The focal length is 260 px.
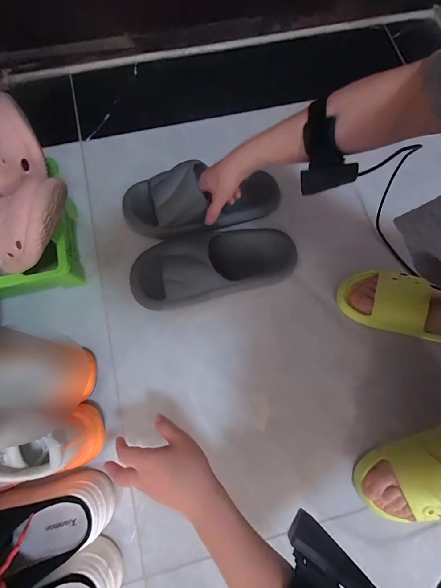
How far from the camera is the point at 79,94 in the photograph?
633 millimetres

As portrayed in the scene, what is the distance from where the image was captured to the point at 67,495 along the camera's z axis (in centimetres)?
36.8

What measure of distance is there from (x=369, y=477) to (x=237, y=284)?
0.370 metres

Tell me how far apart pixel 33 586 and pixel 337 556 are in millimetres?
370

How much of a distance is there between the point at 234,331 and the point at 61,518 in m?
0.371

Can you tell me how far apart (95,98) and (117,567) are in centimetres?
93.3

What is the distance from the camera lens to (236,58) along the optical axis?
2.185 feet

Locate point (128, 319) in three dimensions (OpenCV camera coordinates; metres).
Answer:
(-0.169, 0.046, 0.482)

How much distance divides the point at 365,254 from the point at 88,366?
0.542m

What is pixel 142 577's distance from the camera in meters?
0.391

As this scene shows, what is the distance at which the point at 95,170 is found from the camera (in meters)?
0.554

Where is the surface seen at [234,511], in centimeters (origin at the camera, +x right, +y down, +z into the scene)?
(1.4, 21.7, 26.2)

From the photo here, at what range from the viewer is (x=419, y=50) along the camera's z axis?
2.667 ft

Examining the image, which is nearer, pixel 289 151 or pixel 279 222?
pixel 289 151

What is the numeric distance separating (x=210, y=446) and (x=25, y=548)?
0.903ft

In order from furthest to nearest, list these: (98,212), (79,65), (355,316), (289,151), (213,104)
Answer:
(213,104)
(79,65)
(98,212)
(355,316)
(289,151)

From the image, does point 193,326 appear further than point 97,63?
No

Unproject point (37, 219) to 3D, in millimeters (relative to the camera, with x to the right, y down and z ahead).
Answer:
(-203, -82, 292)

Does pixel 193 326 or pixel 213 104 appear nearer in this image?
pixel 193 326

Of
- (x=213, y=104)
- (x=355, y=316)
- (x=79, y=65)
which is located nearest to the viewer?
(x=355, y=316)

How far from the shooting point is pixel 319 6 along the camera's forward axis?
2.086 feet

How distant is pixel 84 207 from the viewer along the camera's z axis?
539mm

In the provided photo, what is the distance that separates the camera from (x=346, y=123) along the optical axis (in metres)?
0.299
